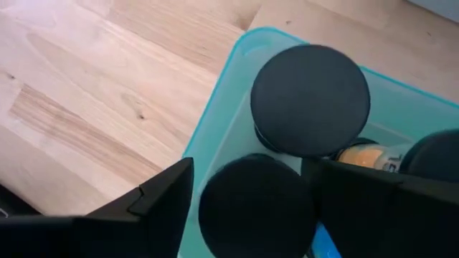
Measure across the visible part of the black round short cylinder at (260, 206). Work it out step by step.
Actual size ≈ 4.2 cm
Endpoints: (199, 206), (314, 206)
Size in pixels = 314 − 199 = 115 px
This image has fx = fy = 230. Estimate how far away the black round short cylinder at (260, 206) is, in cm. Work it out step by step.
Depth = focal length × actual size ÷ size in pixels = 230 × 4.2 ÷ 115 = 8.4 cm
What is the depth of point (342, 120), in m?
0.090
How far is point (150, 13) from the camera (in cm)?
21.7
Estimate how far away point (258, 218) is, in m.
0.084
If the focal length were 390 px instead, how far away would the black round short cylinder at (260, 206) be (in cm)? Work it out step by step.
Depth = focal length × actual size ÷ size in pixels = 390 × 4.2 ÷ 115 = 14.2 cm
